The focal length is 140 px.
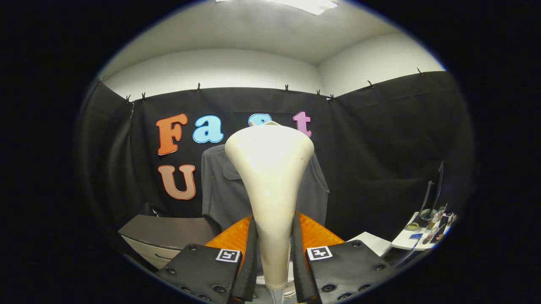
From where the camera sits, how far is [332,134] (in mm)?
1428

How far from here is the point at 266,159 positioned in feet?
0.42

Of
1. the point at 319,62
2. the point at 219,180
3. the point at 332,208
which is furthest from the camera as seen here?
the point at 319,62

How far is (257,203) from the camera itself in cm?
12.2

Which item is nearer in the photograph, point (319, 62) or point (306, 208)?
point (306, 208)

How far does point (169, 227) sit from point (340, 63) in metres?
2.90

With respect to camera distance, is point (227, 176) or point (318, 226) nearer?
point (318, 226)

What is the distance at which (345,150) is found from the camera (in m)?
1.31

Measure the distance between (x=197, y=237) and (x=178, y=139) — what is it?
89.9 cm

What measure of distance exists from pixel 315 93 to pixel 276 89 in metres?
0.52

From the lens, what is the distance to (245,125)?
1.13 meters

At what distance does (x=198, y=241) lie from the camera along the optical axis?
0.40m

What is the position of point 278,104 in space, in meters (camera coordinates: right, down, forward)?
(0.043, -0.586, 1.240)

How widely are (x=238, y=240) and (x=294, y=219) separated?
5.8 cm

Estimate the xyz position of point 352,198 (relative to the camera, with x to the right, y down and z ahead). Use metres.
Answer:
(0.795, 0.470, 1.180)

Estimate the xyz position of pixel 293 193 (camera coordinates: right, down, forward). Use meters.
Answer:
(0.019, 0.039, 0.127)

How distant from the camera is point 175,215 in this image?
95.0 centimetres

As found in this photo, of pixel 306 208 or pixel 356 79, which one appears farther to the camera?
pixel 356 79

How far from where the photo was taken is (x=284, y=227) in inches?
4.53

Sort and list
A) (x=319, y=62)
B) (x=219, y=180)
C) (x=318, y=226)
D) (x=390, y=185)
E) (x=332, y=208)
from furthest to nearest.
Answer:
(x=319, y=62), (x=332, y=208), (x=390, y=185), (x=219, y=180), (x=318, y=226)

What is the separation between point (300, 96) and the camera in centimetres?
133.6

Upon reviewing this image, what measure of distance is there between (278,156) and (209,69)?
172.2 cm

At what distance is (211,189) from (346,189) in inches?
51.26
